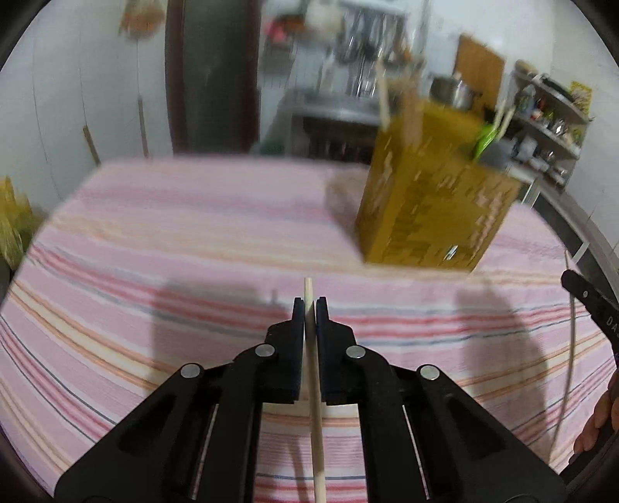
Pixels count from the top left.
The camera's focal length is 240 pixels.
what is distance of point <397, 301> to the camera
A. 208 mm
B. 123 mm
A. 208 mm
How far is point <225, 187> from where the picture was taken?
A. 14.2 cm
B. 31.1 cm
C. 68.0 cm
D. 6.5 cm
B. 31.1 cm
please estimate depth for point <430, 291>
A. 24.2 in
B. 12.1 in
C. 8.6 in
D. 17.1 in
C. 8.6 in
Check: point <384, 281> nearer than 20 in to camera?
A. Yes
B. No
A. Yes
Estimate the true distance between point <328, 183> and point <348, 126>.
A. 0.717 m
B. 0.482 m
A. 0.717 m
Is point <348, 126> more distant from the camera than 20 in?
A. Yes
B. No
A. Yes
